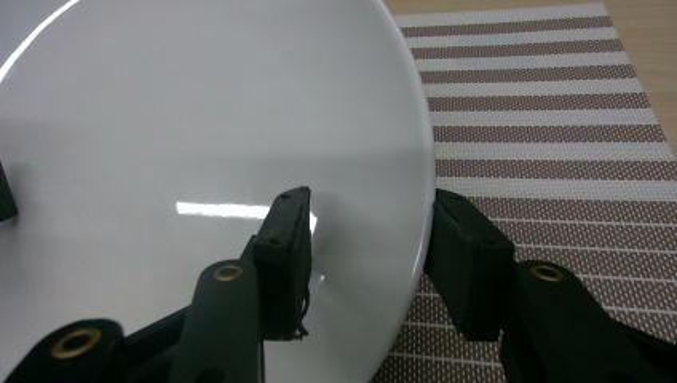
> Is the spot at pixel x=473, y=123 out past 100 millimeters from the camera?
Yes
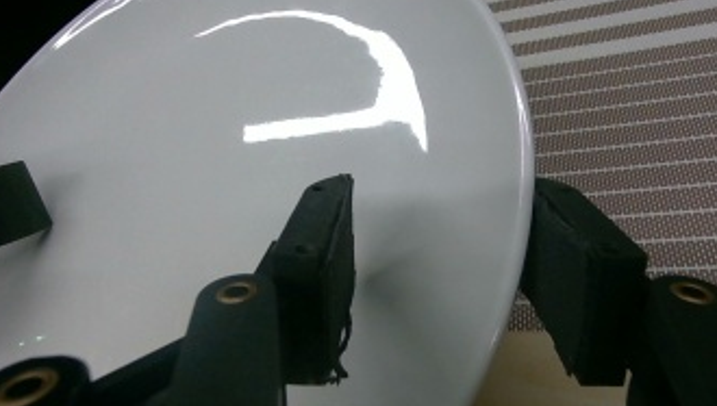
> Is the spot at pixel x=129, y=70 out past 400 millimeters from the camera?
No
